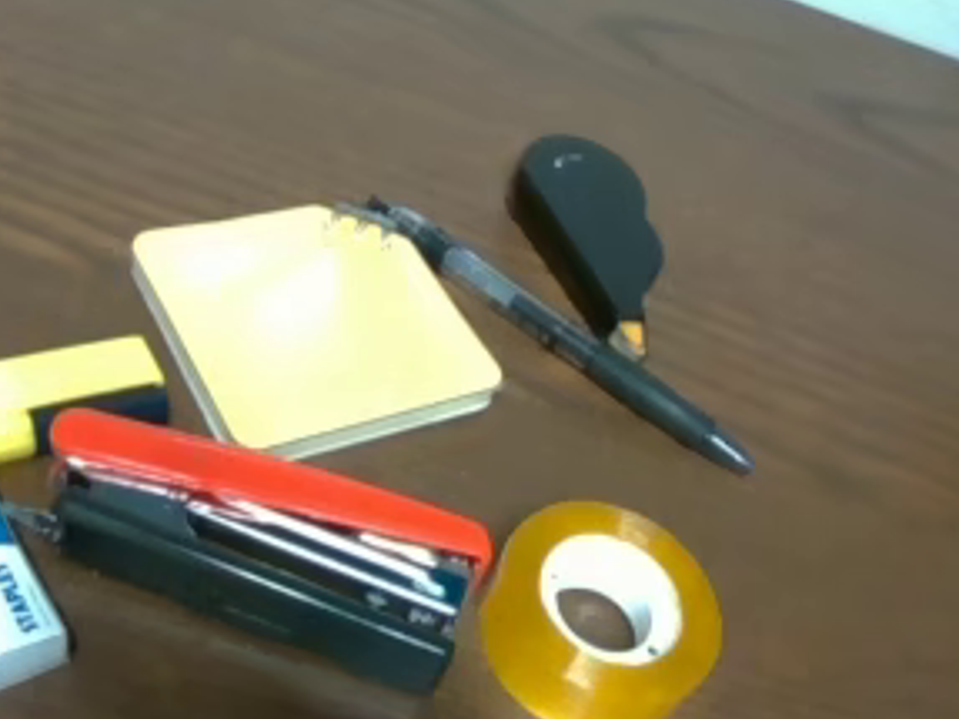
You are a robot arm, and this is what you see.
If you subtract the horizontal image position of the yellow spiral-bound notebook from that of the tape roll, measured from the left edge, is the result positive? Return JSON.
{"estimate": "yes"}
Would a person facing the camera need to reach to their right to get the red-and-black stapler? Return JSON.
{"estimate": "yes"}
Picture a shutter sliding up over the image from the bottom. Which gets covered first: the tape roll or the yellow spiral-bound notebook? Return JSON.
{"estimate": "the tape roll"}
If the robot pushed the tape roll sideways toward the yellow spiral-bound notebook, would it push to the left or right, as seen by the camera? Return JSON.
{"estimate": "left"}
